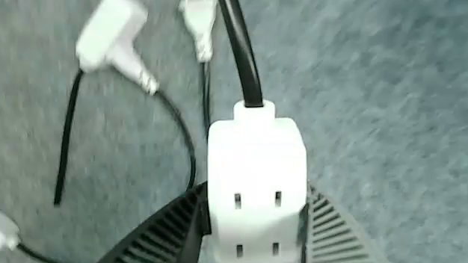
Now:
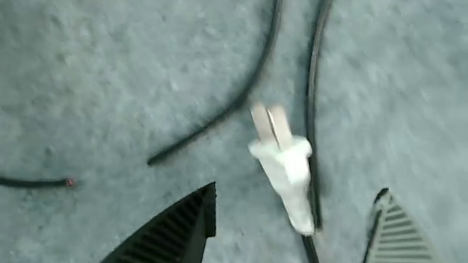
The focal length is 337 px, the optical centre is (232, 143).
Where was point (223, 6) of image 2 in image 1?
[165, 144]
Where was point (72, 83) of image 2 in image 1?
[114, 204]
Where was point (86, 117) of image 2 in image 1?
[126, 219]
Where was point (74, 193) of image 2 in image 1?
hidden
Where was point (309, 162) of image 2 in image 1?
[237, 200]
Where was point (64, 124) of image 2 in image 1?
[117, 226]
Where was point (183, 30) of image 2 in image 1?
[153, 161]
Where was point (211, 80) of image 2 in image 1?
[175, 178]
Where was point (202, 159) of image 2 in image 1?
hidden
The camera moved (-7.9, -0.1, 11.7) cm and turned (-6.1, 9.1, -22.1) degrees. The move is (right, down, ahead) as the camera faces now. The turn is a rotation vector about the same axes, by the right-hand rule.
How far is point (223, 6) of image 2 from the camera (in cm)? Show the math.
Same point in image 1: (165, 144)
Lens distortion: small
Corrected for the turn = (165, 144) rotated by (6.1, -9.1, 22.1) degrees = (119, 71)
Disparity in x = 119 - 223 = -104 px
Pixels from centre = 119 - 232 = -113 px
Depth = (focal length * move right - pixels from centre * move ahead) / disparity = (337 * (-7.9) - (-113) * 11.7) / (-104) = (-2662.3 - (-1322.1)) / (-104) = -1340.2 / (-104) = 12.9 cm
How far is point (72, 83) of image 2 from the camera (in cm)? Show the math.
Same point in image 1: (114, 204)
Lens distortion: small
Corrected for the turn = (114, 204) rotated by (6.1, -9.1, 22.1) degrees = (43, 109)
Disparity in x = 43 - 72 = -29 px
Pixels from centre = 43 - 232 = -189 px
Depth = (focal length * move right - pixels from centre * move ahead) / disparity = (337 * (-7.9) - (-189) * 11.7) / (-29) = (-2662.3 - (-2211.3)) / (-29) = -451 / (-29) = 15.6 cm
